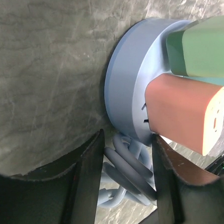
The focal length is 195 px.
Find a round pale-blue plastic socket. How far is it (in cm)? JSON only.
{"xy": [127, 88], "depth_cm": 12.3}
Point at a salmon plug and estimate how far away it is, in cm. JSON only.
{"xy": [185, 110], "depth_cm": 11.0}
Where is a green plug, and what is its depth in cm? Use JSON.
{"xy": [217, 43], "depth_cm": 9.5}
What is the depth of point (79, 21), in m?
0.111
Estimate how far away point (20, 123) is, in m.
0.112
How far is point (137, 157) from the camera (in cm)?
15.8
